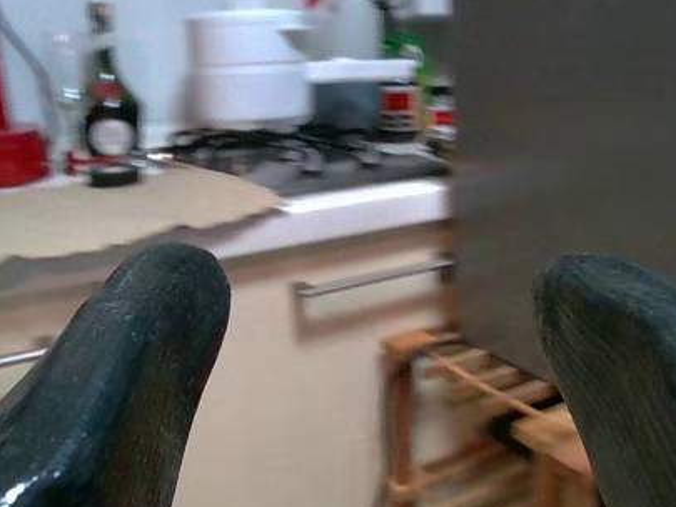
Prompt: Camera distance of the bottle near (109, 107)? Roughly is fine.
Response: Looks like 990 millimeters.

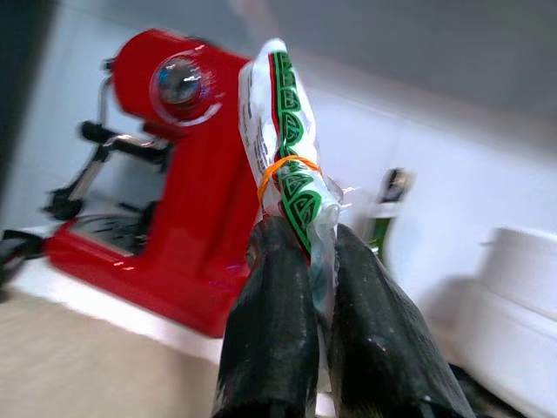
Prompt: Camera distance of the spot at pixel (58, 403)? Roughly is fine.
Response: Looks like 206 millimeters.

